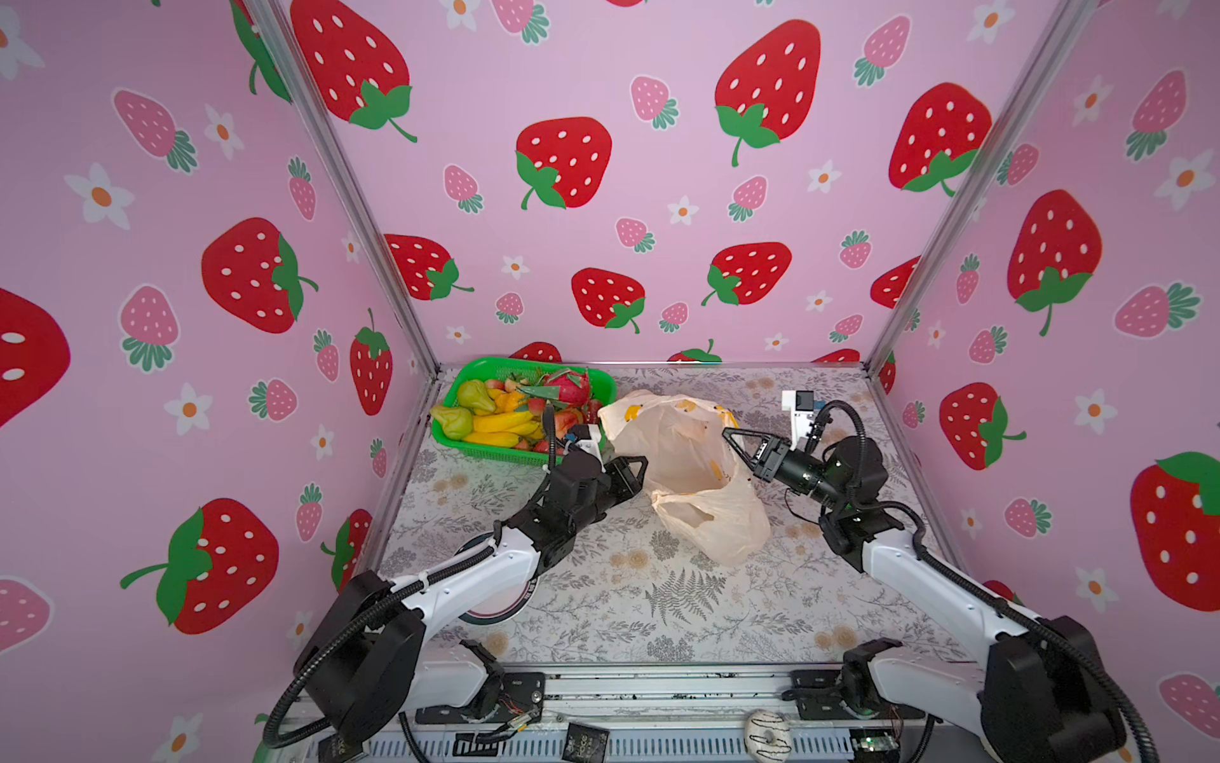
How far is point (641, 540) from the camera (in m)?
0.93
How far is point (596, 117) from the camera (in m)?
0.83
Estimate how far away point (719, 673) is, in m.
0.79
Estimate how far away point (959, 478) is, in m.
0.95
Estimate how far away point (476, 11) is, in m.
0.71
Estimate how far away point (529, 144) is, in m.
0.86
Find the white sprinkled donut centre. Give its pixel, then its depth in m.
(767, 732), 0.706 m
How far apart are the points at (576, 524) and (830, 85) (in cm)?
83.8
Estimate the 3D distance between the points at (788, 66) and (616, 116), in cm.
29.6
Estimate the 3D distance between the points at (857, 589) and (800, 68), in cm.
91.8
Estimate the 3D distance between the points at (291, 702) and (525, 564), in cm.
25.7
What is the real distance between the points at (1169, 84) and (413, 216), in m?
1.18
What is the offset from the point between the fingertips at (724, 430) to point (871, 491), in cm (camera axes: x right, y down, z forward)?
16.6, 7.5, -13.5
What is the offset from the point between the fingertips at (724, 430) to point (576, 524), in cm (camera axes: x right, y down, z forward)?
-23.0, 13.1, -8.4
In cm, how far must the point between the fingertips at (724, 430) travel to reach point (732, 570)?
31.3
